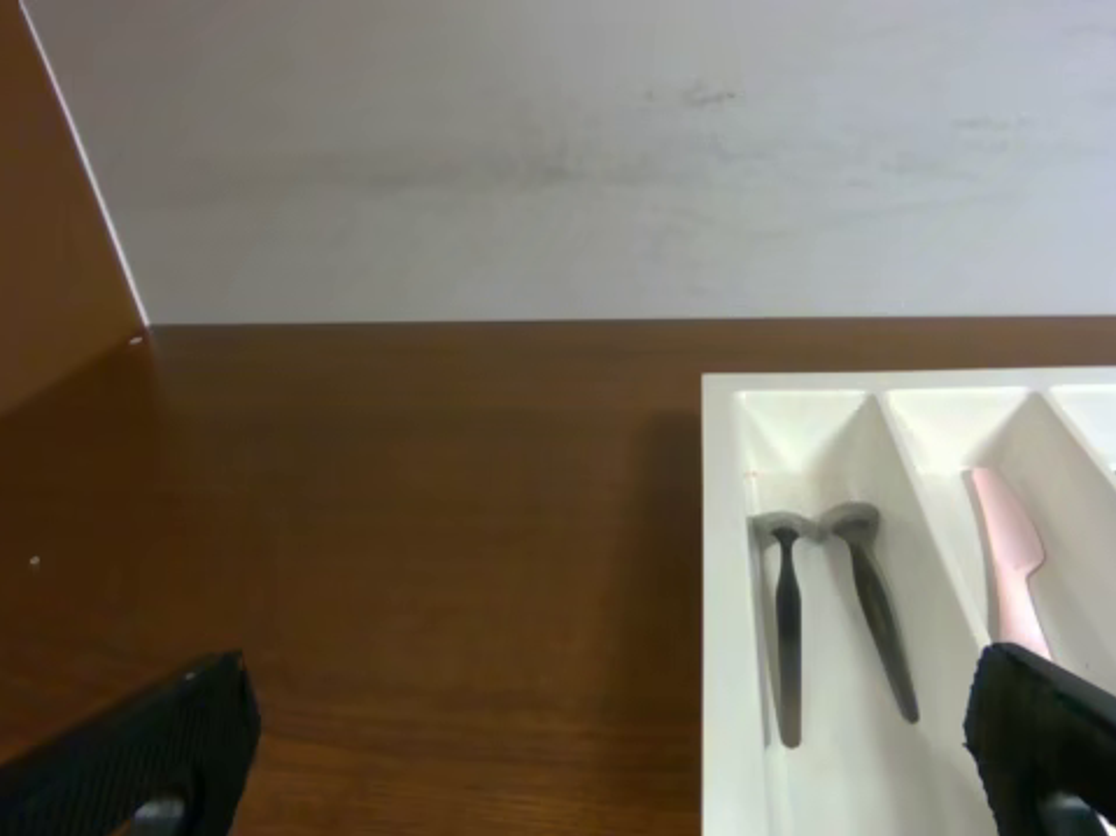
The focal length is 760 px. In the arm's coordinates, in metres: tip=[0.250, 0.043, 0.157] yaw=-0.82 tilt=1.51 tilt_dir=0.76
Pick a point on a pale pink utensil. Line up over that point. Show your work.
Pale pink utensil: pixel (1016, 550)
Where the gripper would land: below the picture
Offset right in the picture ~ 0.175 m
Offset up in the picture ~ 0.206 m
Picture right, in the arm's axes = (cos(yaw), sin(yaw)) = (cos(-0.82), sin(-0.82)) = (0.682, -0.731)
Picture up, in the arm's axes = (-sin(yaw), cos(yaw)) = (0.731, 0.682)
Move = offset right * picture right + offset up * picture up = 0.175 * (0.682, -0.731) + 0.206 * (0.731, 0.682) = (0.270, 0.013) m
Target = tip + move = (0.250, 0.043) + (0.270, 0.013) = (0.520, 0.056) m
Distance to move = sqrt(0.270**2 + 0.013**2) = 0.270 m
Lined up before the move (within 0.02 m)? 0.270 >= 0.02, so no
